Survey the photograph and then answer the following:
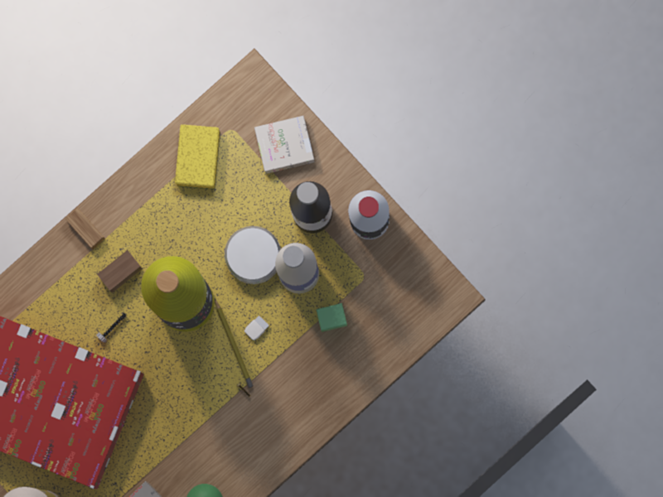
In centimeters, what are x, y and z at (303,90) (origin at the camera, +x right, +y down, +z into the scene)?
(-5.0, -28.3, 451.2)

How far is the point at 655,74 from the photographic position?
177.18 inches

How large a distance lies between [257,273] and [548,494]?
0.900 metres

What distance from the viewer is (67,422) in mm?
3734

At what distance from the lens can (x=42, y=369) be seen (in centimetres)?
374.5

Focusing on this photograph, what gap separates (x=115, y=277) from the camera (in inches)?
148.71

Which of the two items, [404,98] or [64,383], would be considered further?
[404,98]

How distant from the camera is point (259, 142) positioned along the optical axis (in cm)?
380.6

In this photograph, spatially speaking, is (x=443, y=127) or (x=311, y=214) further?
(x=443, y=127)

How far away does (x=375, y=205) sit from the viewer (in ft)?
12.023

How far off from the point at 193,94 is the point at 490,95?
0.531 m

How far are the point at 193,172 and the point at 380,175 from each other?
0.755 m

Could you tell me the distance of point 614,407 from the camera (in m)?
4.432

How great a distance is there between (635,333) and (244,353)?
0.933 metres

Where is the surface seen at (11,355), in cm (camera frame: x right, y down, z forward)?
(-47.7, 16.0, 374.8)

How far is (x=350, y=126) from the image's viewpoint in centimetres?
450.3
